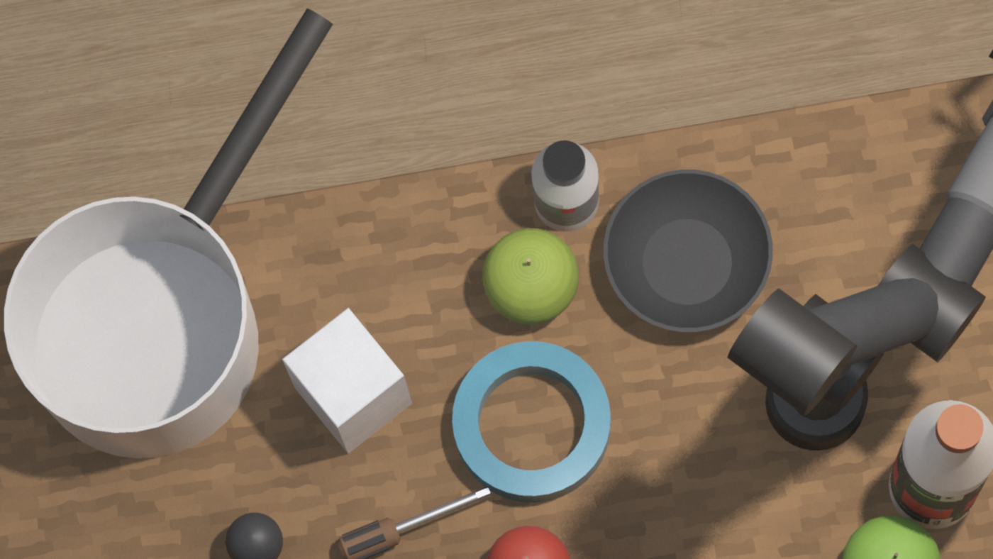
Input: How much distance separates the camera from the screwdriver at pixel <389, 532>? A rough figure will do.
Output: 218 cm
Input: Compared with the ball at pixel <254, 538>, is the point at <127, 193> closer to the camera?
Output: No
Input: Now determine: the point at <670, 184> or the point at <667, 103>, which is farther from the camera?
Output: The point at <667, 103>
